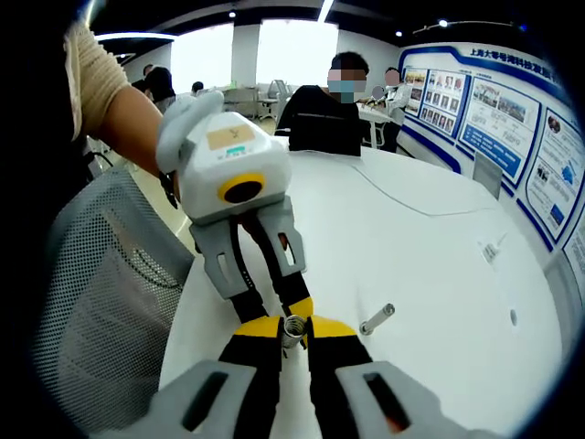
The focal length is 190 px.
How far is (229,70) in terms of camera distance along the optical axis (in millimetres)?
3021

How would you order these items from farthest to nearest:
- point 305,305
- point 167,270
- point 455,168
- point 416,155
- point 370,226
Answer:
point 416,155 → point 455,168 → point 370,226 → point 167,270 → point 305,305

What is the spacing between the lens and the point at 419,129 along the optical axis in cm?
258.2

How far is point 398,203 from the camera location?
15.11 inches

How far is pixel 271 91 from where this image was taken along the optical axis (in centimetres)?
334.1

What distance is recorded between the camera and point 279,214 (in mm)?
153

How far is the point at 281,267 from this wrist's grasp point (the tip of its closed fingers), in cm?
3.9

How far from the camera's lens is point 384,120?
1690mm

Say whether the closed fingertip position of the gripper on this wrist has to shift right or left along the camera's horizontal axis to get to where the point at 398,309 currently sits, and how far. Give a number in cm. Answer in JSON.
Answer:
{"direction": "right", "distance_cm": 12.7}

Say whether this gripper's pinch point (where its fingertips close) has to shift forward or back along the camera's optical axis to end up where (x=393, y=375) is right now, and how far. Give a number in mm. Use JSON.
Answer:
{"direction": "back", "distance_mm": 81}

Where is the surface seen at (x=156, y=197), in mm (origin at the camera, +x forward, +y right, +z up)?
(1588, -1428, 299)

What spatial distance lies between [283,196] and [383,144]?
2.370 meters

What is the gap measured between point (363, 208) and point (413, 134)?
354.8 cm

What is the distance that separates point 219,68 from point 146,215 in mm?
4687

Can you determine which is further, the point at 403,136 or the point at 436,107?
the point at 403,136

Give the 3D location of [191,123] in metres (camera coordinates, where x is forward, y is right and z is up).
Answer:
(0.084, -0.058, 0.057)

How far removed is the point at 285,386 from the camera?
137 mm

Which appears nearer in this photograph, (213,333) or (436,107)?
(213,333)

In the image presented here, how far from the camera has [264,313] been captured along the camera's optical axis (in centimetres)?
13.4

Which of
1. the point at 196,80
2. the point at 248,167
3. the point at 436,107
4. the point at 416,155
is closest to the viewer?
the point at 248,167

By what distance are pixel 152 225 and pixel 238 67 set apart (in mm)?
4561

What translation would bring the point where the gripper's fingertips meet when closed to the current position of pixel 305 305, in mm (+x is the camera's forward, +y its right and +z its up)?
(17, 4, 0)

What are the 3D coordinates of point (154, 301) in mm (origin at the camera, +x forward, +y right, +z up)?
(200, -196, -104)

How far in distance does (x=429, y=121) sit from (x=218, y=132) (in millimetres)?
3557

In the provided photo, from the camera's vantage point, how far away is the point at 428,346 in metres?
0.163

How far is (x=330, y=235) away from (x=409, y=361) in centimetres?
21.5

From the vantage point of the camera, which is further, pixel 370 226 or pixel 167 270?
pixel 370 226
